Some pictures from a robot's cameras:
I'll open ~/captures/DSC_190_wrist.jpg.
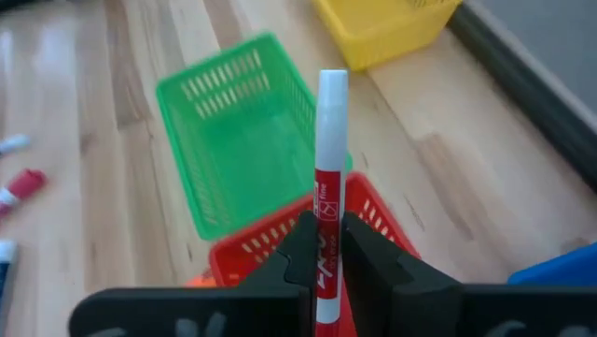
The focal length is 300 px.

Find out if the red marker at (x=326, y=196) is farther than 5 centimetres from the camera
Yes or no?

yes

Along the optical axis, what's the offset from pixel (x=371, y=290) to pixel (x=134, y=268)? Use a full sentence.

Pixel (x=134, y=268) is more remote from the camera than pixel (x=371, y=290) by 18.4 centimetres.

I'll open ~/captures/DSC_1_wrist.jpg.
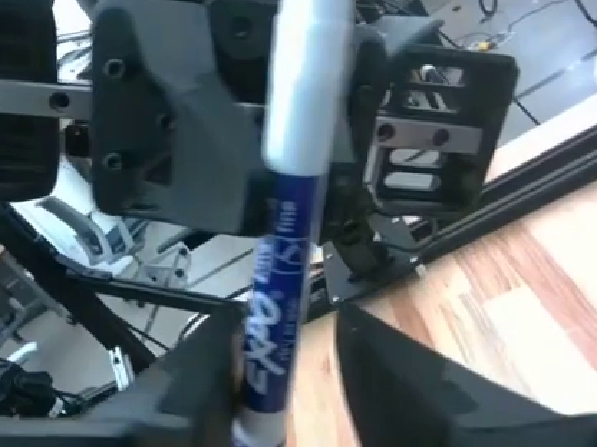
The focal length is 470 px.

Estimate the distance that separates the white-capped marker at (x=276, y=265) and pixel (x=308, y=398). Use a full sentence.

Taking depth into account, the white-capped marker at (x=276, y=265) and pixel (x=308, y=398) are 46.7 centimetres apart.

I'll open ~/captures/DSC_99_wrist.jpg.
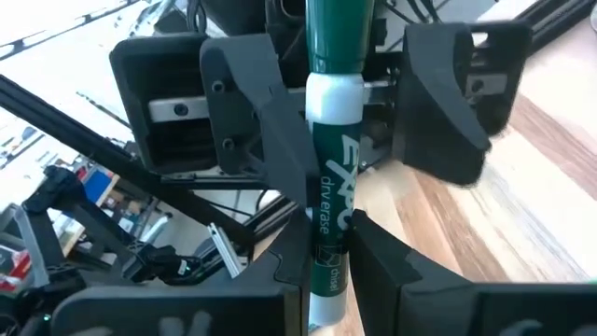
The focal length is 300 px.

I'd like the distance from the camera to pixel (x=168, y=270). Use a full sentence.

The camera depth at pixel (x=168, y=270) is 72.7 centimetres.

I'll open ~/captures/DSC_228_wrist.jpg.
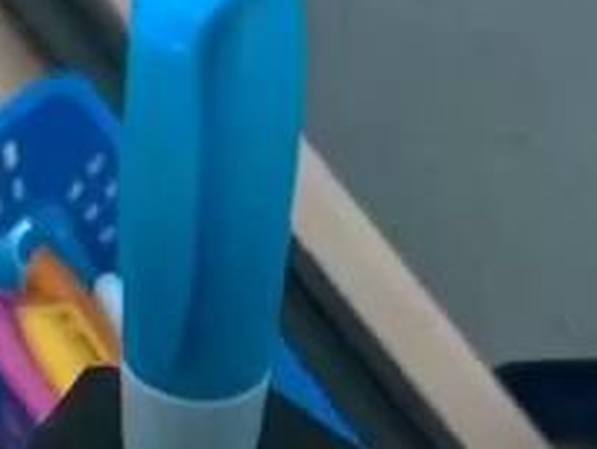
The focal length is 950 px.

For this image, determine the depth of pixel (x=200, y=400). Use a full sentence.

The z-distance from the camera to pixel (x=200, y=400) is 7.5 centimetres.

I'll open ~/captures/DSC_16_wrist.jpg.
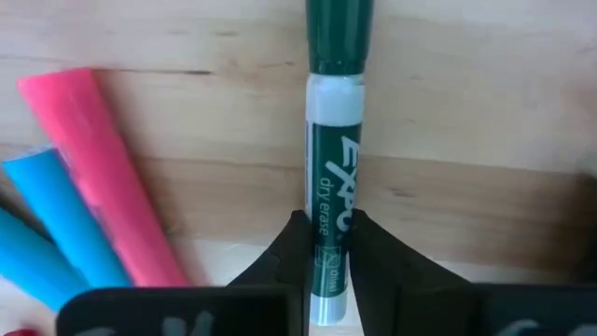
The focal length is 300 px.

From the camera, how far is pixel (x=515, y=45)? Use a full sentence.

The distance from the camera to pixel (x=515, y=45) is 8.6 centimetres.

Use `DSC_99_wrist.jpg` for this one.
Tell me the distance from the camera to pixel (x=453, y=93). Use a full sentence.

The distance from the camera to pixel (x=453, y=93) comes out to 9.9 centimetres.

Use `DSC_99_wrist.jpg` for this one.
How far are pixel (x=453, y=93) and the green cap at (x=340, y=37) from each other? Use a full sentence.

Taking depth into account, pixel (x=453, y=93) and the green cap at (x=340, y=37) are 4.9 centimetres apart.

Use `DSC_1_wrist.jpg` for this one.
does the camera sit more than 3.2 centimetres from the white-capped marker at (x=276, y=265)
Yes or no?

yes

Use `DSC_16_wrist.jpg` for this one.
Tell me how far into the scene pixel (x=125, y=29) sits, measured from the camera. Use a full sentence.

Pixel (x=125, y=29) is at a depth of 9.2 centimetres.

